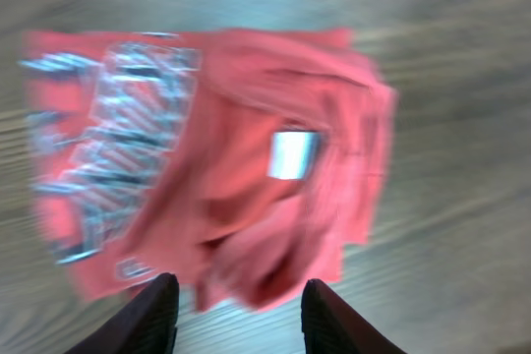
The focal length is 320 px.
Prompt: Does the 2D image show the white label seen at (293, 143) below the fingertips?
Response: no

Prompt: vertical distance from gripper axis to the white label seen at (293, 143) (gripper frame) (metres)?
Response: 0.005 up

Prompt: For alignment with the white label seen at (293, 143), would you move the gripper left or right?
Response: right

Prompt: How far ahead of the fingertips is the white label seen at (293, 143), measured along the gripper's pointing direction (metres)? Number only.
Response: 0.115

